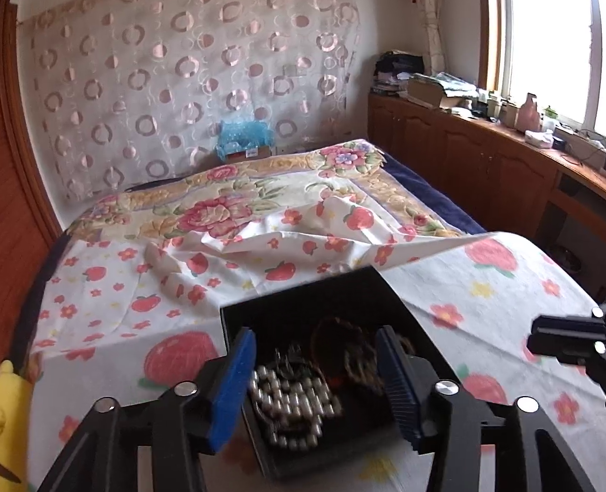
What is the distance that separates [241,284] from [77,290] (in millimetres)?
482

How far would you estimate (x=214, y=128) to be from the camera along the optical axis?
69.38 inches

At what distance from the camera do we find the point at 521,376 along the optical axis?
182 mm

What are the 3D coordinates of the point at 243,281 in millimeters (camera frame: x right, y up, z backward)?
(-147, -86, -694)

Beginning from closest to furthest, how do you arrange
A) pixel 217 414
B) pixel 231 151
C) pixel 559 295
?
pixel 217 414, pixel 559 295, pixel 231 151

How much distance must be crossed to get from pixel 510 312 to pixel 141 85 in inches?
78.89

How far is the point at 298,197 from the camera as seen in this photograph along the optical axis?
1029 mm

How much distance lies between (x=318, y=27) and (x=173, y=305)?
6.248ft

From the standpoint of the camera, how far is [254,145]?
1.793 m

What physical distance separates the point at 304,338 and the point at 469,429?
19.2cm

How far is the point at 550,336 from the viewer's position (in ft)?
0.365

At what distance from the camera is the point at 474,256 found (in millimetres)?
319

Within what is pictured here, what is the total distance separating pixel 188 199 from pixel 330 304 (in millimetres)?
1015

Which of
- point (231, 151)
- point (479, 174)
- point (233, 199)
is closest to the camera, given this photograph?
point (233, 199)

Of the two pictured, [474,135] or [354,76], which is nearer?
[474,135]

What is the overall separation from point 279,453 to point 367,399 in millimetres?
76

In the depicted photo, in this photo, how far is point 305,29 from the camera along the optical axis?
5.005ft

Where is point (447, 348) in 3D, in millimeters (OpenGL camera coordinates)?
(129, -91, -221)

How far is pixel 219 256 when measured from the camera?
2.491 ft

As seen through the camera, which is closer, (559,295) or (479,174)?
(559,295)

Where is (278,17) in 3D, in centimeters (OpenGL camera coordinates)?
(-18.3, 149.9, -142.9)

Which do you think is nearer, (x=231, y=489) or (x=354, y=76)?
(x=231, y=489)

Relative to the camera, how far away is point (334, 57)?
5.538 ft
